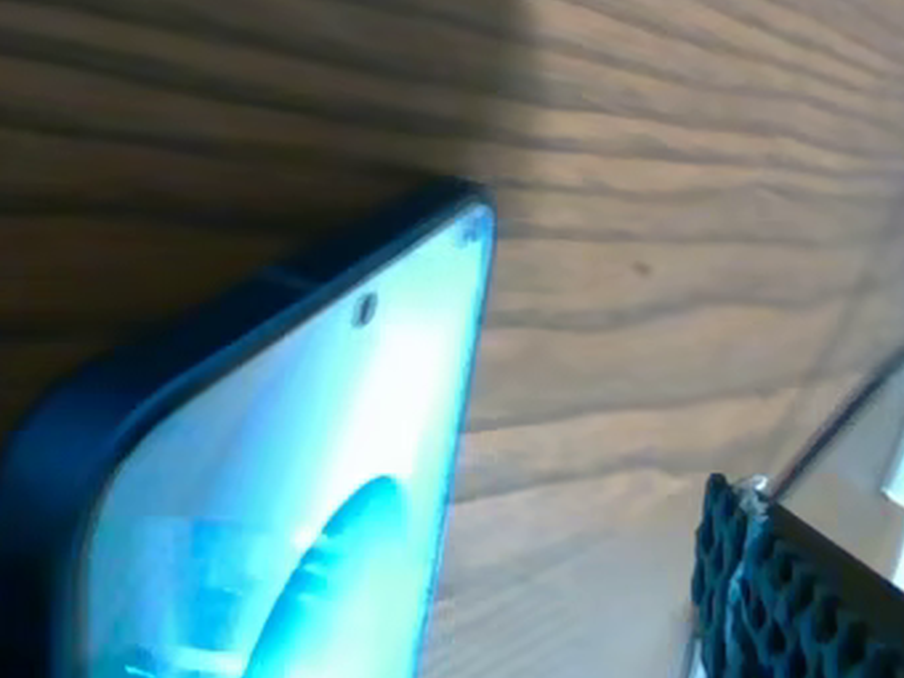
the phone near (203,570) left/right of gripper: left
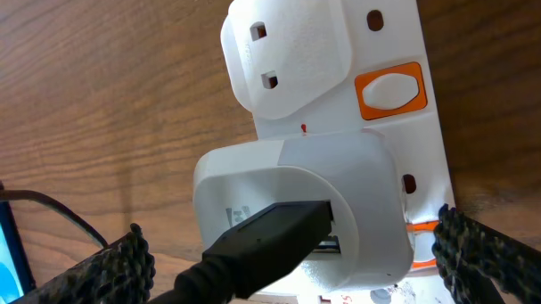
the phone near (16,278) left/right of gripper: left
